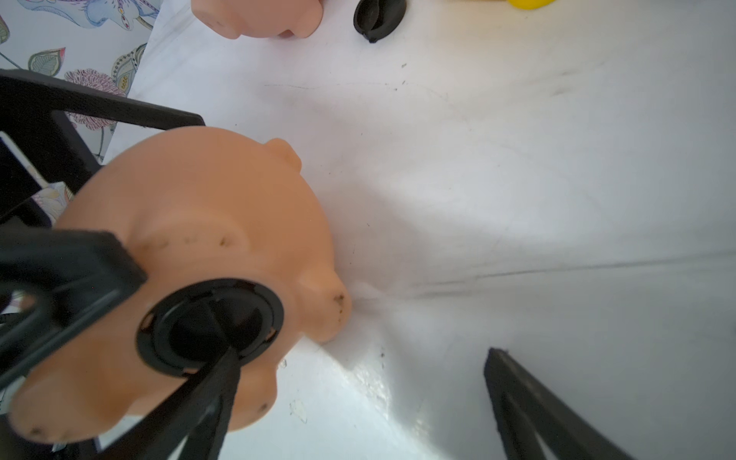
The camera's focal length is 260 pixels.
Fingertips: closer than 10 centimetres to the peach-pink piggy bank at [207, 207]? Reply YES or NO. YES
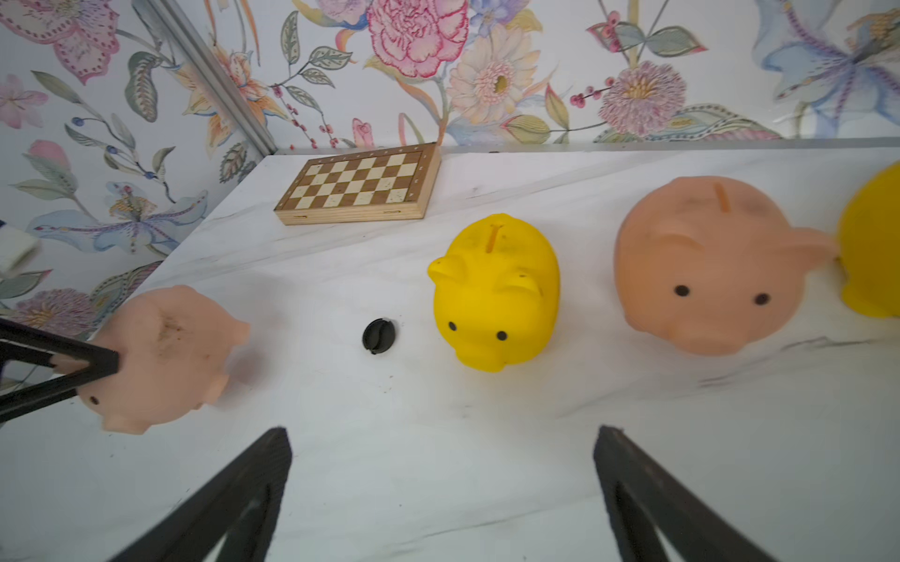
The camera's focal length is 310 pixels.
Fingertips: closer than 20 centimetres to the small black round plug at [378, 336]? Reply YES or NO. NO
